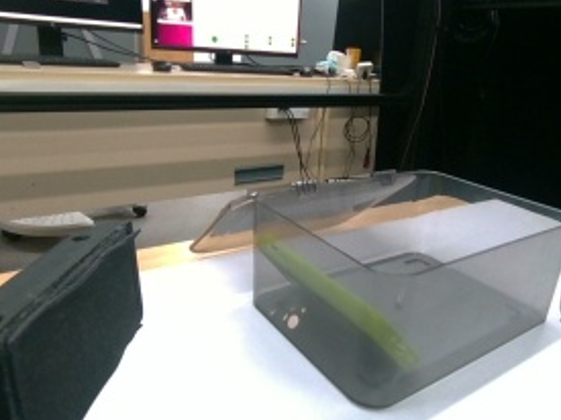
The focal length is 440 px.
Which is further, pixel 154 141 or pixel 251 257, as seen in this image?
pixel 154 141

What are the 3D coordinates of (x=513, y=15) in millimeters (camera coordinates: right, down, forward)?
(763, -640, 1396)

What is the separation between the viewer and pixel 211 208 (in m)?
2.413

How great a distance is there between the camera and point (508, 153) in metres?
1.492

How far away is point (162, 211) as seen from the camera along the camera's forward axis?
2.357 m

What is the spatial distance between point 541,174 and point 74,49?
6.270ft

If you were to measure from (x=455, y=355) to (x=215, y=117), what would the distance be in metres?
1.349

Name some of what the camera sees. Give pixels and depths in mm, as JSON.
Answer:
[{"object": "box", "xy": [484, 270], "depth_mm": 288}, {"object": "green case", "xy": [335, 294], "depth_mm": 278}]

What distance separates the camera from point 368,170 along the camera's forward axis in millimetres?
2000

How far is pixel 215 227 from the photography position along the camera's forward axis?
43.6cm

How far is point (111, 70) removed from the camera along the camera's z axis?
144.4cm

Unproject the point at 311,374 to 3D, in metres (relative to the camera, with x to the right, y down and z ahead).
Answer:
(0.022, 0.115, 0.310)

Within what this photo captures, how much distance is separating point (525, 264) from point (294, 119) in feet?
4.737

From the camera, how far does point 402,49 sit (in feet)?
4.887

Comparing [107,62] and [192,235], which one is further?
[192,235]

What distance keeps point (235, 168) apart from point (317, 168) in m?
0.371

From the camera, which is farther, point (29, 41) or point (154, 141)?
point (29, 41)

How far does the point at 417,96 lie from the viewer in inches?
59.92
